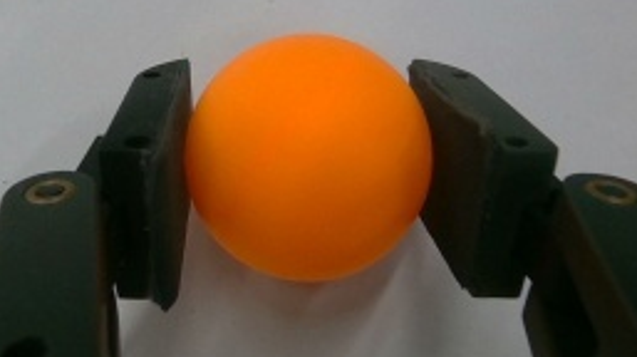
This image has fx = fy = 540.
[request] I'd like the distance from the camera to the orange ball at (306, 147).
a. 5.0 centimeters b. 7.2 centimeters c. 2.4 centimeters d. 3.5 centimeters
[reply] b
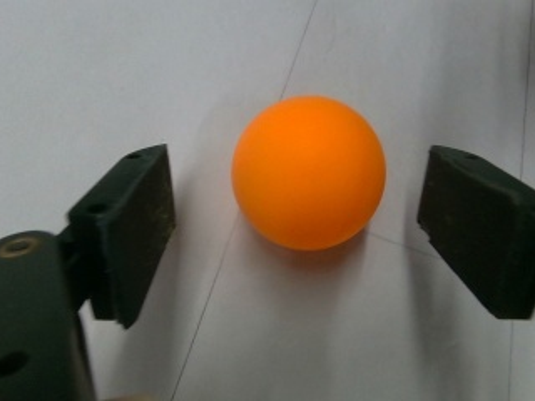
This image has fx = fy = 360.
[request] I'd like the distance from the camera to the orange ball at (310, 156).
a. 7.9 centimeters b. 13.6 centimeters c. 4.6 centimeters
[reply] a
